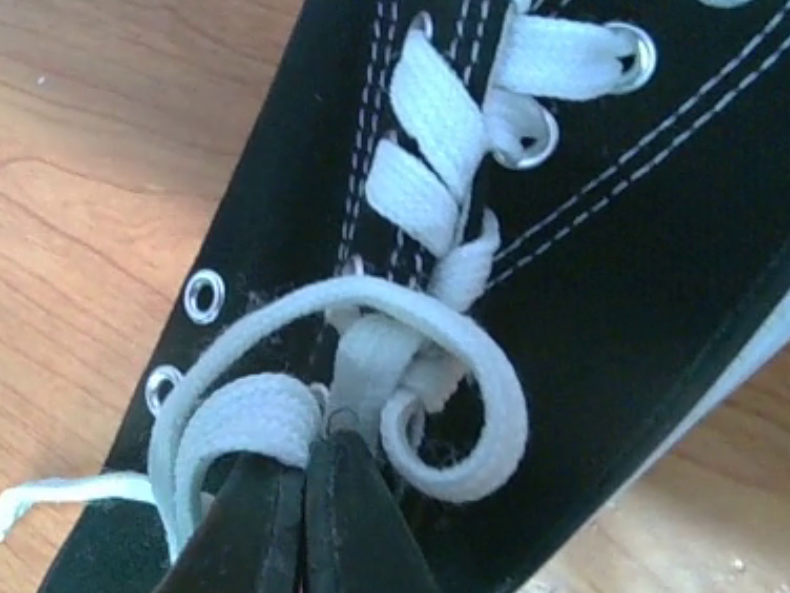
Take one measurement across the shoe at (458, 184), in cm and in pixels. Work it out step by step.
Actual size ≈ 8.2 cm
Endpoints: (276, 81), (768, 359)
Apparent size = √((768 − 276)² + (359 − 81)²) = 565 px
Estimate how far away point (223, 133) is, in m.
0.175
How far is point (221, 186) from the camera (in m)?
0.174
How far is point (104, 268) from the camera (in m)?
0.188
